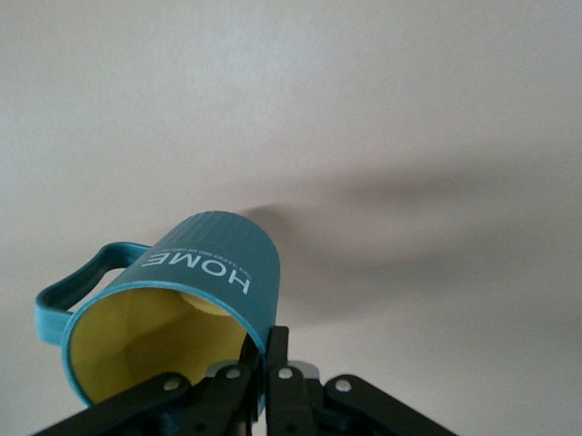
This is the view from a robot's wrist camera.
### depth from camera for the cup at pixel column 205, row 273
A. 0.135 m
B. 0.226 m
A. 0.135 m

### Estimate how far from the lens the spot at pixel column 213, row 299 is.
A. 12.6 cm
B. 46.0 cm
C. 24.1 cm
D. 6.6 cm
A. 12.6 cm

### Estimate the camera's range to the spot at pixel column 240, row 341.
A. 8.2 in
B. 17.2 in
A. 8.2 in

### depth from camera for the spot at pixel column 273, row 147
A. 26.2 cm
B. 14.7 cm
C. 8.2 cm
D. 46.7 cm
A. 26.2 cm

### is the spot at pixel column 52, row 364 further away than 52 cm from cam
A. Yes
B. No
B. No

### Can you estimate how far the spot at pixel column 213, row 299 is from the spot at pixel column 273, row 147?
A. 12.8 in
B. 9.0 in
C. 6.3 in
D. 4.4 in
C. 6.3 in

